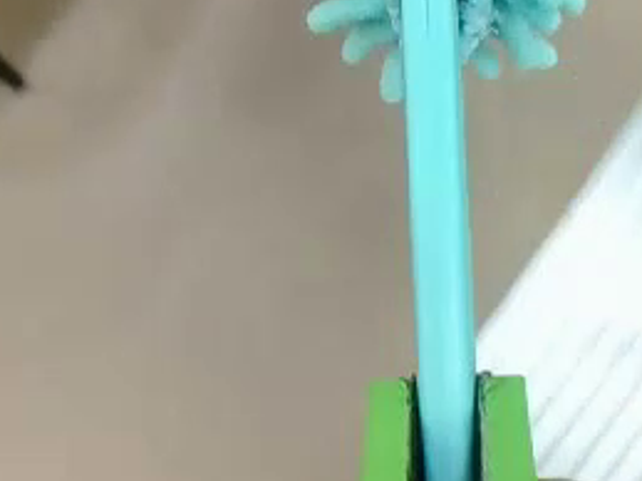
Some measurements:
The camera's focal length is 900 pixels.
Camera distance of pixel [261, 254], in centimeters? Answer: ~67.5cm
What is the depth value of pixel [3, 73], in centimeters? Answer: ~67.4cm
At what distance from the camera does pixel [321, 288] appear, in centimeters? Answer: ~67.3cm
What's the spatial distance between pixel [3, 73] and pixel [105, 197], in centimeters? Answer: ~12.9cm
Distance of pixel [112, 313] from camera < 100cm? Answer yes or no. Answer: yes
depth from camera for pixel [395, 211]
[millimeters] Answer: ~674mm
